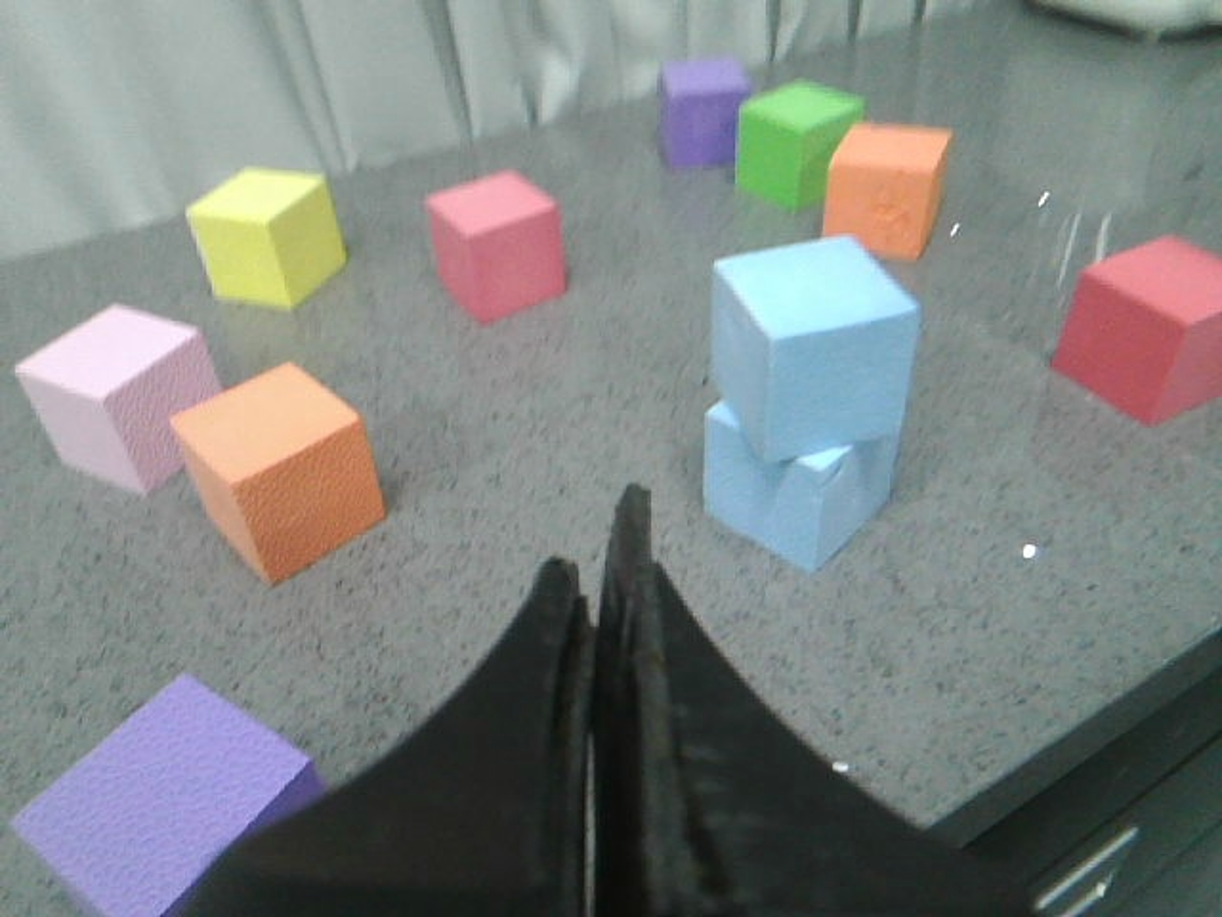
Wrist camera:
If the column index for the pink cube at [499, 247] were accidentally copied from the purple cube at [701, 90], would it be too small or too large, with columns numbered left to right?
Too large.
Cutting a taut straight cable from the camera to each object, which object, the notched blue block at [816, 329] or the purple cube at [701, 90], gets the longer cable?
The purple cube.
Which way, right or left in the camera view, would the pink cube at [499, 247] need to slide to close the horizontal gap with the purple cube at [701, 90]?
Right.
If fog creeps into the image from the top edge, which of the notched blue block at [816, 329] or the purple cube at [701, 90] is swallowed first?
The purple cube.
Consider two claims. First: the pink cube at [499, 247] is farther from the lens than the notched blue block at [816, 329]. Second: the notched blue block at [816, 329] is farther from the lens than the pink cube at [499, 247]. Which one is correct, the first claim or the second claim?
The first claim.
